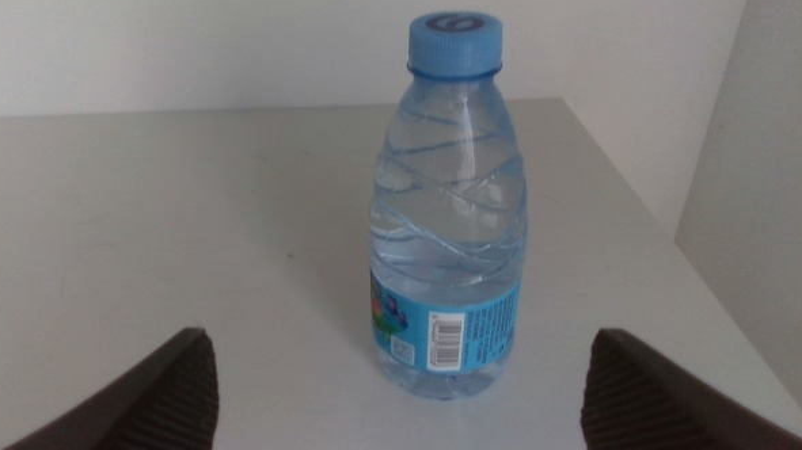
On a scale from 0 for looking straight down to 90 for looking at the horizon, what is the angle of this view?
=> 56 deg
